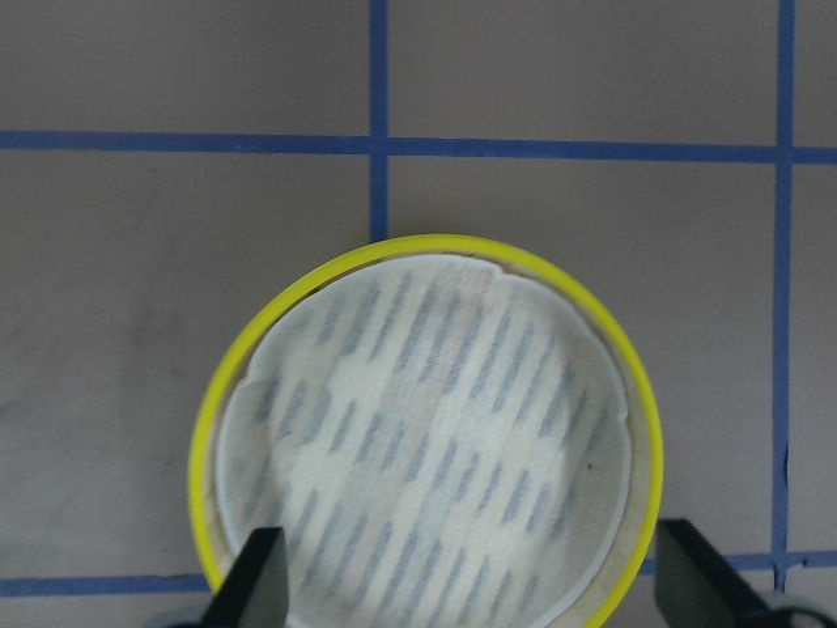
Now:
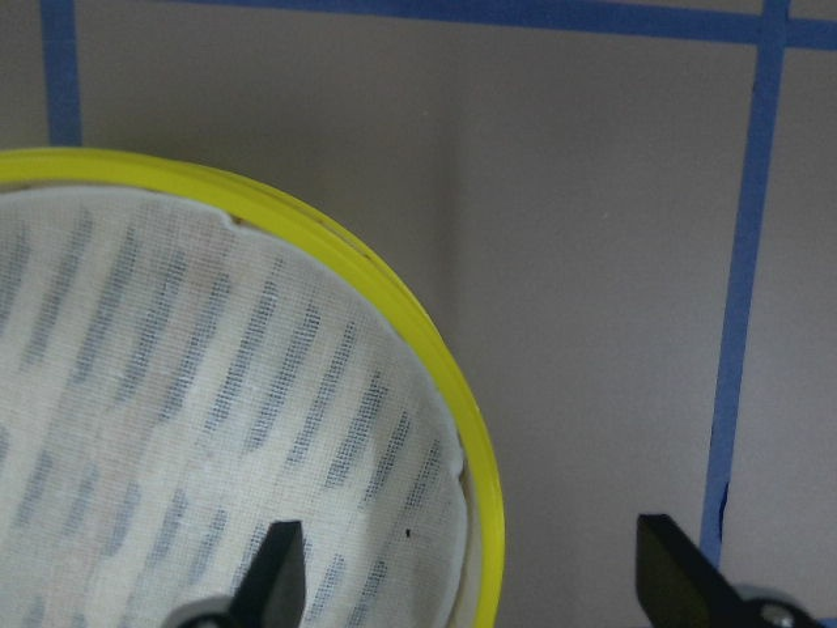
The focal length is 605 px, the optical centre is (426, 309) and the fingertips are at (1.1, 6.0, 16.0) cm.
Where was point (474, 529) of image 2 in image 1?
[637, 455]
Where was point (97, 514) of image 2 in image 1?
[407, 453]
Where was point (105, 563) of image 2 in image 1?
[408, 485]
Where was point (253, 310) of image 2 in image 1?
[499, 324]
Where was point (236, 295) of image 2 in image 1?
[490, 315]
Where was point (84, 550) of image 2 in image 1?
[397, 476]
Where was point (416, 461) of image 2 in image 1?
[593, 418]
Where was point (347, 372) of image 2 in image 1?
[552, 361]
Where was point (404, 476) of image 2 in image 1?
[586, 428]
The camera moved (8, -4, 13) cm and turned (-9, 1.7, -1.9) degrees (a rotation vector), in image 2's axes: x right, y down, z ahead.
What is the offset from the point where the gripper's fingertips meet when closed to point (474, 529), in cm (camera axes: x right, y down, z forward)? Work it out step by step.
Match in image 1: (637, 455)
Lens distortion: small
With the camera's turn undone = (637, 455) rotated by (9, -1.7, 1.9) degrees = (609, 363)
Disparity in y = 363 - 529 = -166 px
Pixels from centre = 363 - 309 = 54 px
Depth = (focal length * move down - pixels from centre * move ahead) / disparity = (605 * (-4) - 54 * 13) / (-166) = (-2420 - 702) / (-166) = -3122 / (-166) = 18.8 cm
Right of the camera = (x - centre x) * depth / focal length = (474 - 426) * 18.8 / 605 = 1.5 cm
Down from the camera = (y - centre y) * depth / focal length = (529 - 309) * 18.8 / 605 = 6.8 cm
Offset = (right, down, depth) - fingertips = (1.5, 6.8, 18.8) - (1.1, 6.0, 16.0) = (0.4, 0.8, 2.8) cm
Between the fingers? no
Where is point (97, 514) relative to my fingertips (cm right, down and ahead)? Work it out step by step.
Match in image 1: (407, 453)
Lens distortion: small
With the camera's turn undone = (407, 453) rotated by (9, -1.7, 1.9) degrees = (387, 355)
Disparity in x = 387 - 97 = 290 px
Pixels from centre = 387 - 426 = -39 px
Depth = (focal length * move right - pixels from centre * move ahead) / disparity = (605 * 8 - (-39) * 13) / 290 = (4840 - (-507)) / 290 = 5347 / 290 = 18.4 cm
Right of the camera = (x - centre x) * depth / focal length = (97 - 426) * 18.4 / 605 = -10.0 cm
Down from the camera = (y - centre y) * depth / focal length = (514 - 309) * 18.4 / 605 = 6.2 cm
Offset = (right, down, depth) - fingertips = (-10.0, 6.2, 18.4) - (1.1, 6.0, 16.0) = (-11.1, 0.2, 2.4) cm
Between the fingers? no
